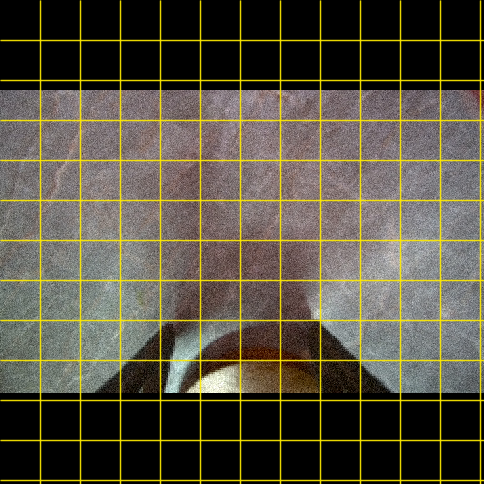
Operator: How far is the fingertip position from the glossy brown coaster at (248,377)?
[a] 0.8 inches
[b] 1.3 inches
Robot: a
